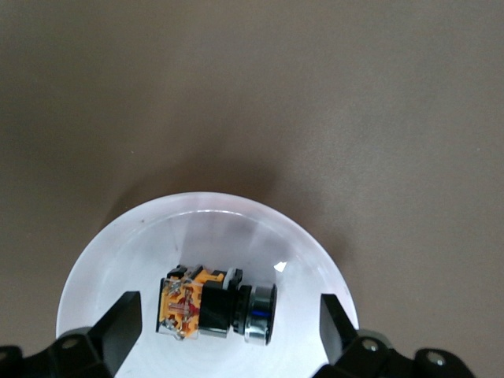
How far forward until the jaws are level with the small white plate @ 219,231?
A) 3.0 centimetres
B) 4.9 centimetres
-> A
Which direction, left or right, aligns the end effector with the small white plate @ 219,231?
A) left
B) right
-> A
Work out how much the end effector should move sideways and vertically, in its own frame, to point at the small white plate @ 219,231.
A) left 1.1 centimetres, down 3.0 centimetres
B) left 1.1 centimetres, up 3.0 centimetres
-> B
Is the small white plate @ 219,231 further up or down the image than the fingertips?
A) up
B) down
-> A
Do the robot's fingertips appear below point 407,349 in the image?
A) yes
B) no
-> B
